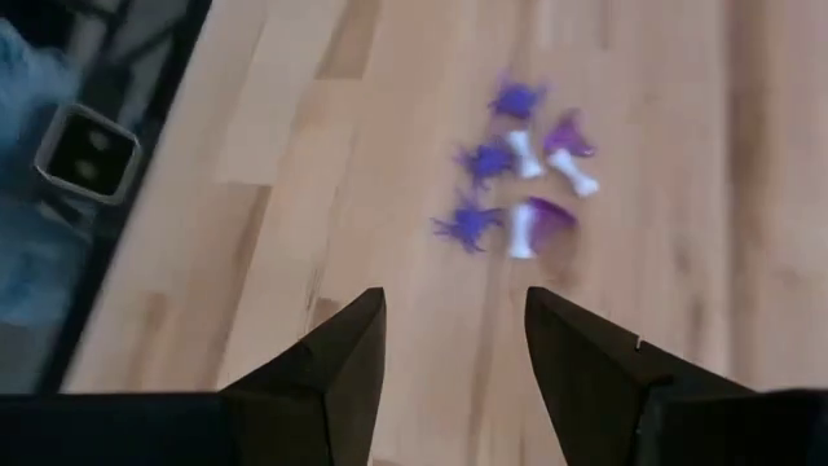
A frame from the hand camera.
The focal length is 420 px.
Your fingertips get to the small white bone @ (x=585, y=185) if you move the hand 6.3 centimeters right, 0.9 centimeters up and 9.0 centimeters forward.
